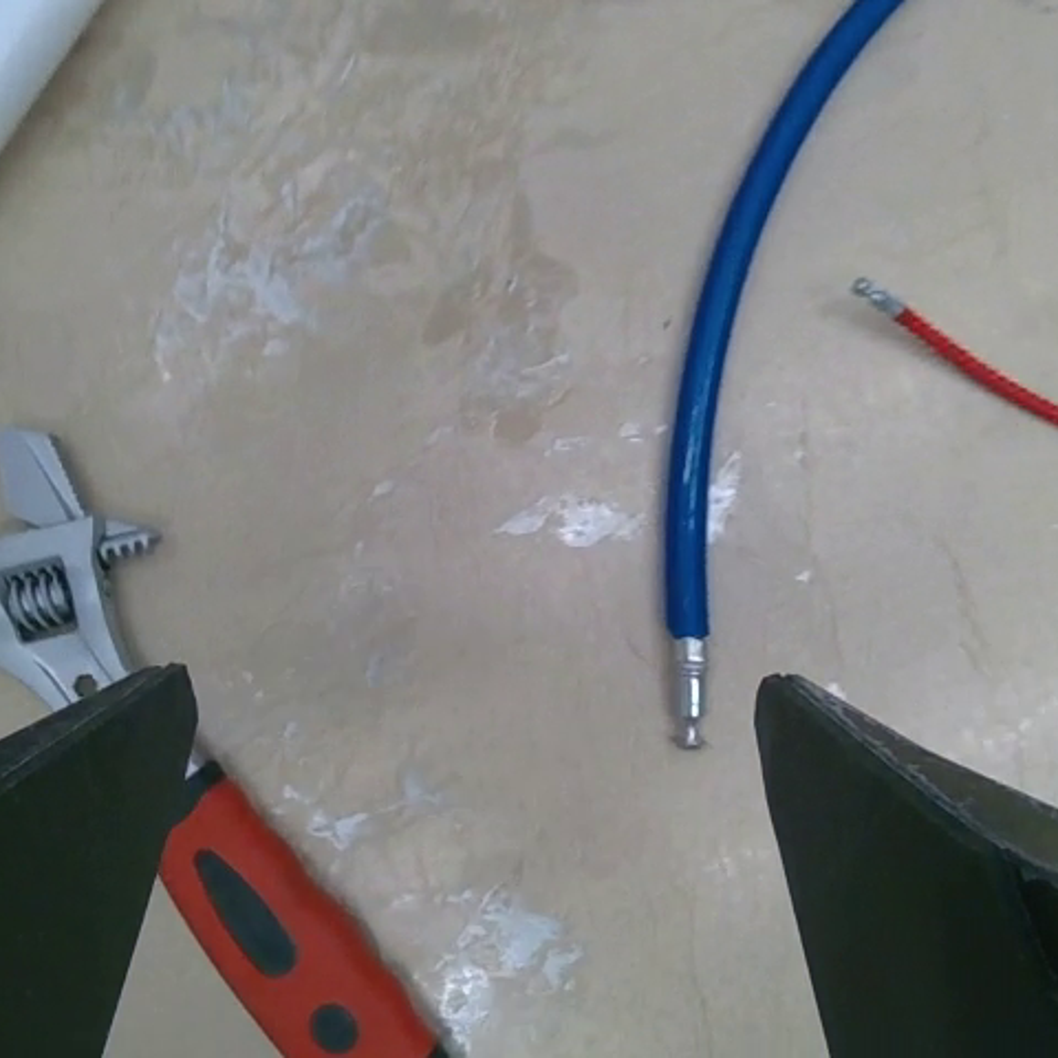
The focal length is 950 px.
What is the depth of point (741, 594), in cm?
28.1
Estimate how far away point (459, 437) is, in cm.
28.1
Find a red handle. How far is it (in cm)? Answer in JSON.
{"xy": [289, 948], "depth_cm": 25.7}
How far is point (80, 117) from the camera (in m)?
0.284
